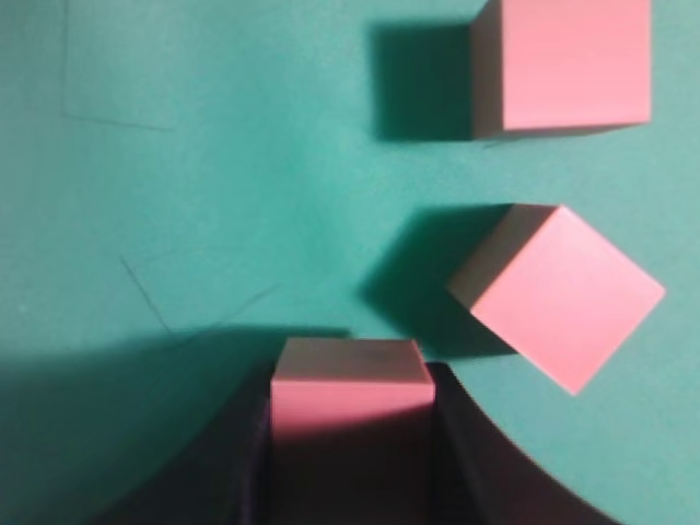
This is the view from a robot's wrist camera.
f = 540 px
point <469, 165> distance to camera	14.4 cm
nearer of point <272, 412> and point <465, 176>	point <272, 412>
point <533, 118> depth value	11.3 cm
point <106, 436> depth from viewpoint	15.0 cm
